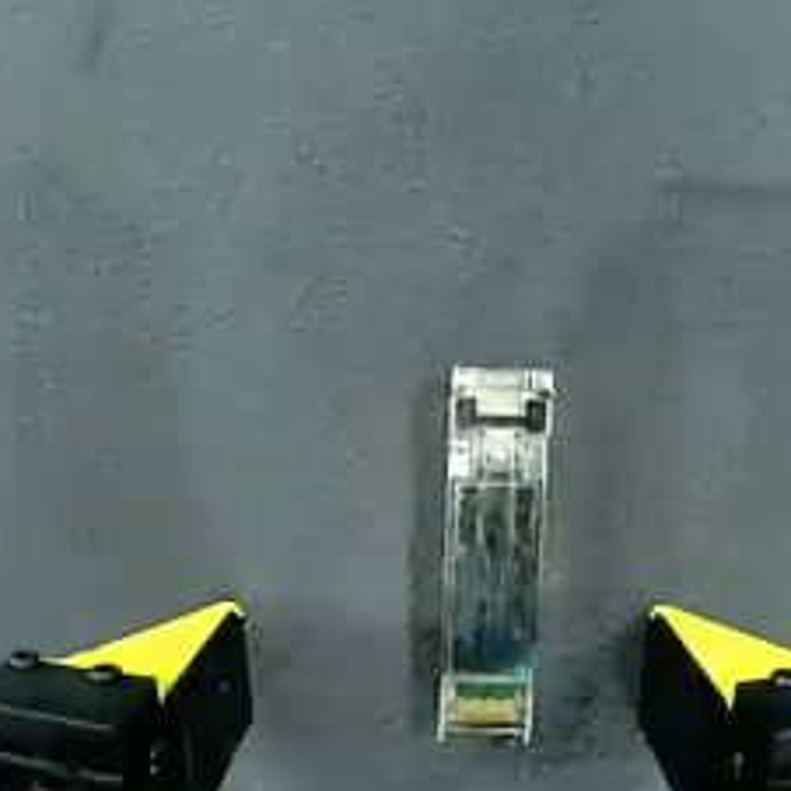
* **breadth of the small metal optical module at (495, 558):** 1.4 cm
